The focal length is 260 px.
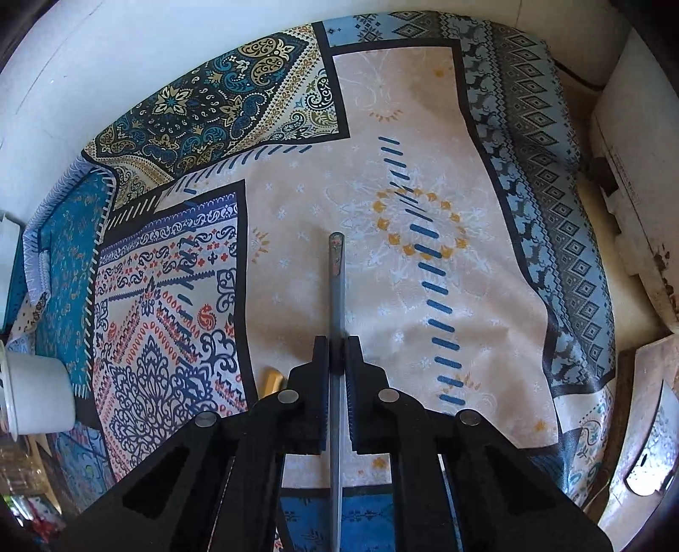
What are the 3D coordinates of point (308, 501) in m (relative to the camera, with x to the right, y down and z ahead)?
(-0.013, 0.123, 0.107)

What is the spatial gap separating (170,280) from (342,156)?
0.460 feet

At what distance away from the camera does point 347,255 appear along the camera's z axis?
136mm

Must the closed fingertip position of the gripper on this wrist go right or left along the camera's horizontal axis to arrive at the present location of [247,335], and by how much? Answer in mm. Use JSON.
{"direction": "left", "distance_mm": 46}

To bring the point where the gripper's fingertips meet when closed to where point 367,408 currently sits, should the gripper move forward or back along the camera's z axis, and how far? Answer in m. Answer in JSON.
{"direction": "back", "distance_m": 0.055}

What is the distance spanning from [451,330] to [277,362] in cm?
9.0

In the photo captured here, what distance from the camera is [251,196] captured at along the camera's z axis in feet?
0.512

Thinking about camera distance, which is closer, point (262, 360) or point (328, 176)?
point (262, 360)

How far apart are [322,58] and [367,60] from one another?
0.104ft

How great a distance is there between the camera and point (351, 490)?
0.350 feet

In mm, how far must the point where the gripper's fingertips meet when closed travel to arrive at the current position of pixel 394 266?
53

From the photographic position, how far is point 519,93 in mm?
108

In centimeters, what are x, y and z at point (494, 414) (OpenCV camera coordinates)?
(8.5, 7.0, 10.4)

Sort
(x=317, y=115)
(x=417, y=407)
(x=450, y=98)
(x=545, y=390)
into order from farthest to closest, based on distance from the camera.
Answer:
1. (x=317, y=115)
2. (x=450, y=98)
3. (x=545, y=390)
4. (x=417, y=407)

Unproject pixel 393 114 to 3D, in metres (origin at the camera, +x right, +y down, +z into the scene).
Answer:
(0.045, -0.122, 0.160)

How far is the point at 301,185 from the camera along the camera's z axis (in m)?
0.153

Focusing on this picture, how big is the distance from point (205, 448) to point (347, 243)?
11.4cm

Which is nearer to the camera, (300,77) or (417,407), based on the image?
(417,407)

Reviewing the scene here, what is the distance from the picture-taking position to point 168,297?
0.149 meters

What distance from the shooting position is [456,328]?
0.394 ft

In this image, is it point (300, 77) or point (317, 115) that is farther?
point (317, 115)

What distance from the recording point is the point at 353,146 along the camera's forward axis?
158 mm

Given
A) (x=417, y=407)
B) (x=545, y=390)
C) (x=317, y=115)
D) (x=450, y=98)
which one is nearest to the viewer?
(x=417, y=407)

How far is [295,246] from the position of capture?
0.468 ft

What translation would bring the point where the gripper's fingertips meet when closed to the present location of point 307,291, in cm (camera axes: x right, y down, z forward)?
(-1.4, -3.1, 0.5)

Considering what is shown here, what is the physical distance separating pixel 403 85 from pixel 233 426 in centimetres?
21.9

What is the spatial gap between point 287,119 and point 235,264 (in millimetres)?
120
